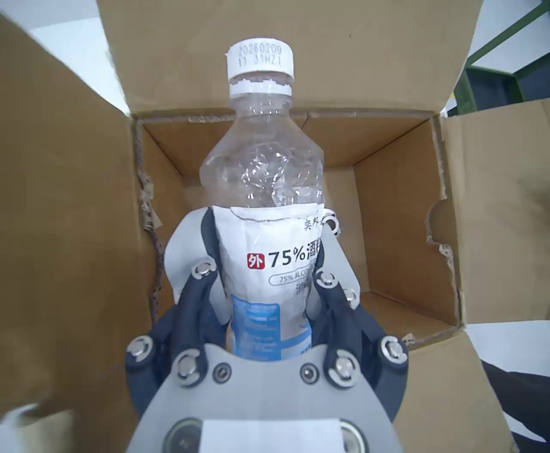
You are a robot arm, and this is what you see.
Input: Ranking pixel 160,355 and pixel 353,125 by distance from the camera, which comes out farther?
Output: Pixel 353,125.
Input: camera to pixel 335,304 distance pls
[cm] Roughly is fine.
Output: 8 centimeters.
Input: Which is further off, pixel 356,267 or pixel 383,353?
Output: Pixel 356,267.
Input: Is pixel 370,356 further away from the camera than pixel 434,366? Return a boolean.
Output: False
